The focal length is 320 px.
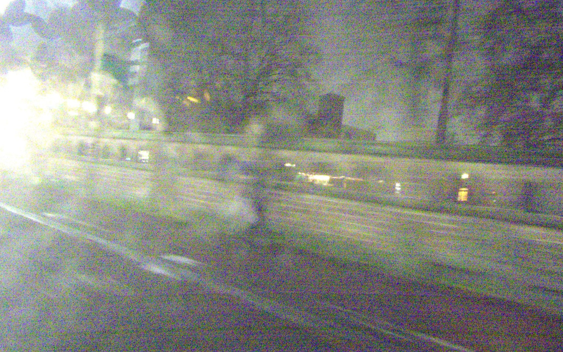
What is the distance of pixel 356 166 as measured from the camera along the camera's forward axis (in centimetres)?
620

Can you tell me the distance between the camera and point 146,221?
8.04 m

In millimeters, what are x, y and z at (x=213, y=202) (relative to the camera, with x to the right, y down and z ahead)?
(-1708, 644, 8016)

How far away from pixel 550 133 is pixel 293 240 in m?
21.2

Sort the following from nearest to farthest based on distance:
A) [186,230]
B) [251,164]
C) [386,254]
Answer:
[386,254] < [251,164] < [186,230]

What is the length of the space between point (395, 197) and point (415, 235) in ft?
2.38

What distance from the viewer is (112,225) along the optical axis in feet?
24.2

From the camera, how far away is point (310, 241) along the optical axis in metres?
6.48

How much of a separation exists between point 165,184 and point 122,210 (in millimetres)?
1536

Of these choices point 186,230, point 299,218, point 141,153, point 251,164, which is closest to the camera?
point 251,164

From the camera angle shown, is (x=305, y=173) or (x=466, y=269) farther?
(x=305, y=173)

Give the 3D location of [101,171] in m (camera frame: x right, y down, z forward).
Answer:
(-5.99, -0.12, 10.75)

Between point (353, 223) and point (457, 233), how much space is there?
68.9 inches

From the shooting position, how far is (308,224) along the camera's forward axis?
657cm

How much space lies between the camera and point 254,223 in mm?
6427

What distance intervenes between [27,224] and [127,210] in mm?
2433

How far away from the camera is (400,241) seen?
555 cm

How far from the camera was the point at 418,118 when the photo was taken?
5.62m

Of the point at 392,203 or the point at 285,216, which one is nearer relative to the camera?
the point at 392,203

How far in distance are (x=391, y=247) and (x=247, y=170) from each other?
9.66ft

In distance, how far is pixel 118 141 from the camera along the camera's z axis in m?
10.4

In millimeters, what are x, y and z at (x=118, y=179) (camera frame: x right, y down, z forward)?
(-5170, 107, 10233)
